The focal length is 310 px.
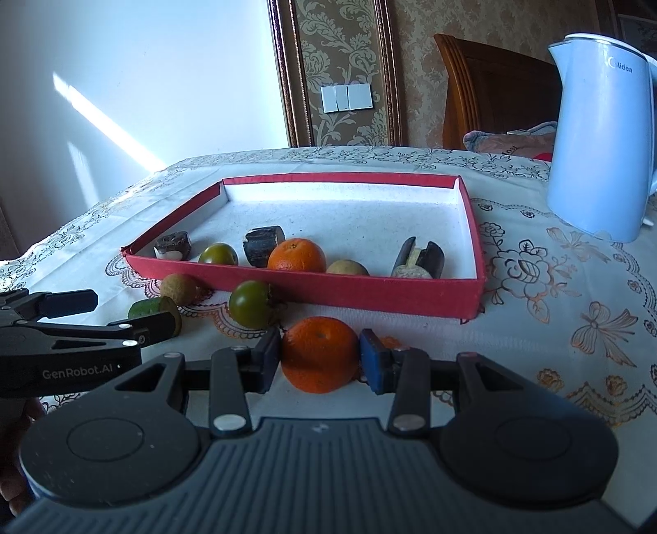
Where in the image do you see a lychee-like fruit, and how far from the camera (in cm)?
[179, 288], 22.7 cm

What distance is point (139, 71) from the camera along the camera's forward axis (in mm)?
727

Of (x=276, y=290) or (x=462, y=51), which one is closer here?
(x=276, y=290)

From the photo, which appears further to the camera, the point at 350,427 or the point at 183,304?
the point at 183,304

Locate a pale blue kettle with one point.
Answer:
(600, 136)

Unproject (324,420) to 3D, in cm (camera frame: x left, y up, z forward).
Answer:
(-0.1, -3.3, 5.7)

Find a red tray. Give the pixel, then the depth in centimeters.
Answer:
(370, 294), 19.4 centimeters

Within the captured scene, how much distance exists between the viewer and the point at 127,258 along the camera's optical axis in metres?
0.264

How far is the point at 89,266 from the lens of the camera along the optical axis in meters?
0.327

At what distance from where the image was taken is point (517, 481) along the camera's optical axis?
0.034m

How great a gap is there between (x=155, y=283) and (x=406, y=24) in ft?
3.920

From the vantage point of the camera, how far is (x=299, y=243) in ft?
0.740

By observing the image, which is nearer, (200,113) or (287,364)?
(287,364)

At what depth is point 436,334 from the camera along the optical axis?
0.181 metres

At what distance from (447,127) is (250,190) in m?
0.996

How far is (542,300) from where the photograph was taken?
18.4 cm

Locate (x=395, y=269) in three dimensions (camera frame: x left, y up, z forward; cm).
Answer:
(-5.0, -0.6, 19.6)

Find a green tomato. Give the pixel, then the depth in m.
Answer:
[251,304], 0.194 m

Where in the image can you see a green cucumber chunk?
[158,308]

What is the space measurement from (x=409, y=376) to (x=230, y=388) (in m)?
0.047

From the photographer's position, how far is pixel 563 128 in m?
0.252

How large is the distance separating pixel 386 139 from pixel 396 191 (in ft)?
2.575
